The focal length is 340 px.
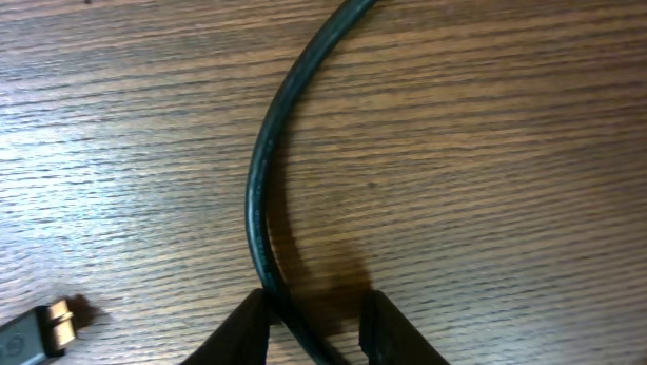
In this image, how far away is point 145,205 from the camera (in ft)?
0.31

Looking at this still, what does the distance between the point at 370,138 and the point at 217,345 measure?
6.2 centimetres

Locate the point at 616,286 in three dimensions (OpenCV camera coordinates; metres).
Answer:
(0.087, 0.031, 0.101)

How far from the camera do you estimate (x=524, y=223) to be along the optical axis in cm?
9.8

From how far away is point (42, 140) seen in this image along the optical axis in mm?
92

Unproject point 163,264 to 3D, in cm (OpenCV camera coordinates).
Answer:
(-4.6, 2.3, 9.7)

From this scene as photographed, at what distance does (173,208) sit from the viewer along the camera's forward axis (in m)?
0.10

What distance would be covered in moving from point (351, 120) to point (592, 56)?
69mm

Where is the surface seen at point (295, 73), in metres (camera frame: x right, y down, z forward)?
(-0.007, -0.029, 0.089)

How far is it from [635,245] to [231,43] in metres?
0.13

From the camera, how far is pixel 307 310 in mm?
99

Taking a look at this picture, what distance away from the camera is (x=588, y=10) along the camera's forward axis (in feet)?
0.30

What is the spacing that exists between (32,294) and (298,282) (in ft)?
0.25

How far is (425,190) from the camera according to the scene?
0.316 feet

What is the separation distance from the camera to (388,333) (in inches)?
2.73

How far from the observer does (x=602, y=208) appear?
9.8 cm

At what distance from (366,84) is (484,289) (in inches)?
2.68

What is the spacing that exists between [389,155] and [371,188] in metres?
0.01
